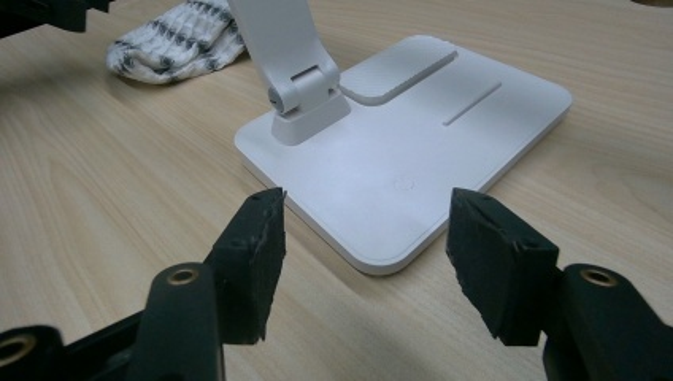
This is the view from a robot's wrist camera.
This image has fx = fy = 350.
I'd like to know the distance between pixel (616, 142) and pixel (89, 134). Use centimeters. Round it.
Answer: Best guess: 33 cm.
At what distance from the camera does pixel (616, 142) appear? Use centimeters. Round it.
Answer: I'd estimate 19 cm.
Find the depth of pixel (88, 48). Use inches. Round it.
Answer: Maybe 14 in.
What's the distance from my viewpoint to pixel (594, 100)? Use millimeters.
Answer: Looks like 216 mm.
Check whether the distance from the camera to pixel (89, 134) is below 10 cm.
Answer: no
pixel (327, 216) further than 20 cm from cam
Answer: no
